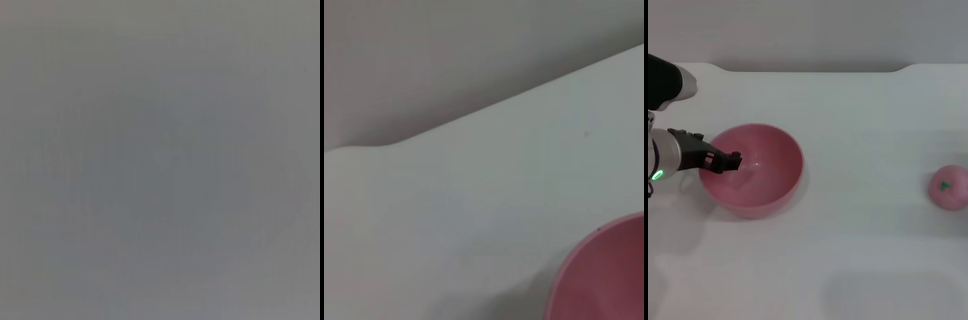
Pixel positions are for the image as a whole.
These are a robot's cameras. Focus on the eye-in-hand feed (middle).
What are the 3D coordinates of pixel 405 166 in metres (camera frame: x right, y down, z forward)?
(-0.071, 0.006, 0.368)

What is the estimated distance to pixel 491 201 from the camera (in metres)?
0.334

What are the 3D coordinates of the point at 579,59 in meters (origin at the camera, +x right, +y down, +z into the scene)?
(0.106, -0.112, 0.462)

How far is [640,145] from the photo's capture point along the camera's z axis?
0.363 metres

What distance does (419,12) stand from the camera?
329mm

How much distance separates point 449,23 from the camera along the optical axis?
35.0 centimetres

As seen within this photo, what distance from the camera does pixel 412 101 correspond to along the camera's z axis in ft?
1.273

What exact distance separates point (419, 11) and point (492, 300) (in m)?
0.230

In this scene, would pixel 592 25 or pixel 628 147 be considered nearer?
pixel 628 147

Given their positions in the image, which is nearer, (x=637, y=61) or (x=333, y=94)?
(x=333, y=94)

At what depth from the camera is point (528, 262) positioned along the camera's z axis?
0.966 feet

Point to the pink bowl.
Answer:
(633, 267)

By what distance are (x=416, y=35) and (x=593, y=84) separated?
0.191 meters

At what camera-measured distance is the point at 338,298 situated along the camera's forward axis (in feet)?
0.941

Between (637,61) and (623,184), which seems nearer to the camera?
(623,184)

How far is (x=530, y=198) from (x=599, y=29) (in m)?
0.222

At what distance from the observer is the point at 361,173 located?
0.366 meters

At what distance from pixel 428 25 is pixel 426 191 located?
0.460ft
